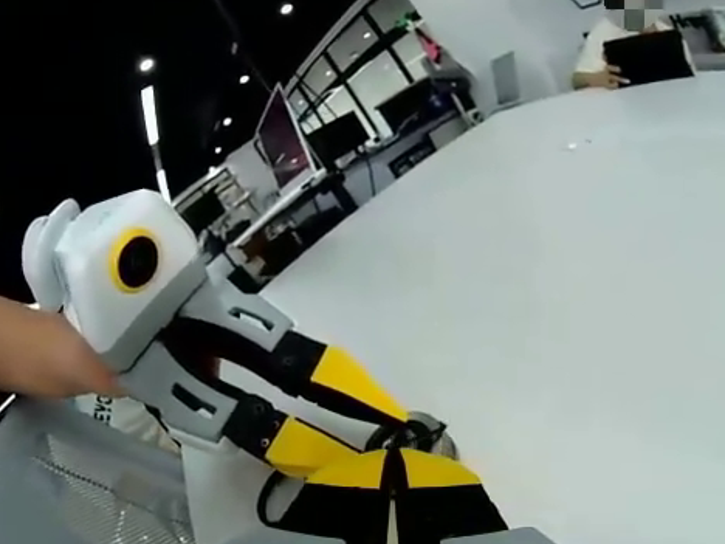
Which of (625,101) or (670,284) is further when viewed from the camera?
(625,101)

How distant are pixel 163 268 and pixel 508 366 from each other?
17.3 centimetres

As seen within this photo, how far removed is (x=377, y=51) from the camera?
3194 mm

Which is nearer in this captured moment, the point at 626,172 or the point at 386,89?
the point at 626,172

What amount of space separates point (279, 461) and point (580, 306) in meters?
0.17

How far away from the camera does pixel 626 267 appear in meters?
0.15

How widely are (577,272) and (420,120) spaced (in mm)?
2410

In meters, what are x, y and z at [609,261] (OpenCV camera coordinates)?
(0.153, -0.009, 0.162)

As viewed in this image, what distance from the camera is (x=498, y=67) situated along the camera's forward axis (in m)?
1.80

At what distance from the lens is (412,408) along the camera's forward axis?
16.5 cm

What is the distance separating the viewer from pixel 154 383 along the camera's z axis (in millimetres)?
123

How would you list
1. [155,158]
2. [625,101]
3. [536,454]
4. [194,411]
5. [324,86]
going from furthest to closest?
[324,86], [155,158], [625,101], [194,411], [536,454]

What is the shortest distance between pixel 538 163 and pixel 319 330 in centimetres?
34.0

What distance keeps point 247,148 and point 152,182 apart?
1628mm

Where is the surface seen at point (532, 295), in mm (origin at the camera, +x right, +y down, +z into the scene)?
(105, 14, 184)

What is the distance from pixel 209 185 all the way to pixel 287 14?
307.5 cm

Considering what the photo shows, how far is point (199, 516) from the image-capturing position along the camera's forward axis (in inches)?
6.61

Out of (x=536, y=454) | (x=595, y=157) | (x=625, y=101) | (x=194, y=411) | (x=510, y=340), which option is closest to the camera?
(x=536, y=454)

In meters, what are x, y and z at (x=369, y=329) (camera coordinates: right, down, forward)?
(0.005, 0.046, 0.262)

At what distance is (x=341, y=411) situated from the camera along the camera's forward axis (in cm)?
14.7

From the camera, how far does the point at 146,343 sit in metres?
0.13

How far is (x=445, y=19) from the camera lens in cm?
180.1
